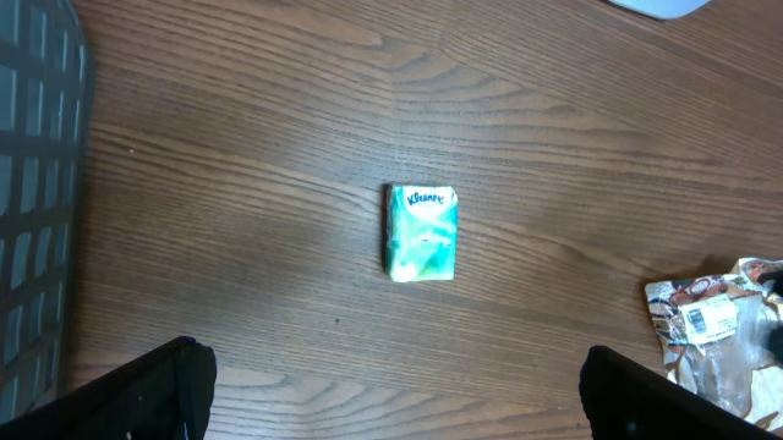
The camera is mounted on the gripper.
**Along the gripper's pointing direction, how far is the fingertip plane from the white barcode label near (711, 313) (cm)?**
23.0

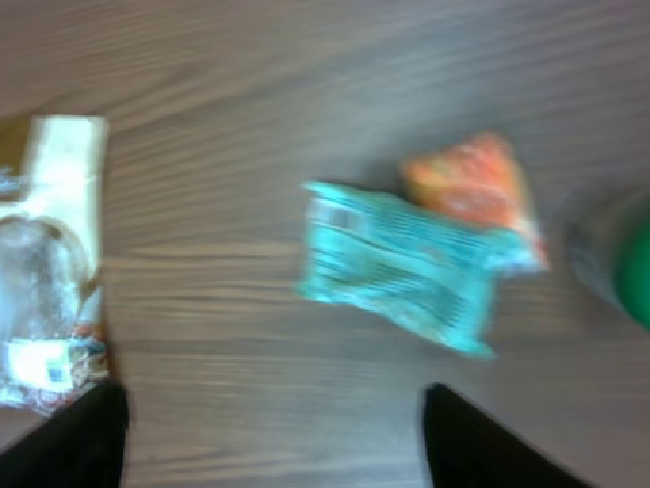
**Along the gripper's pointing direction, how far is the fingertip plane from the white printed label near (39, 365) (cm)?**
18.6

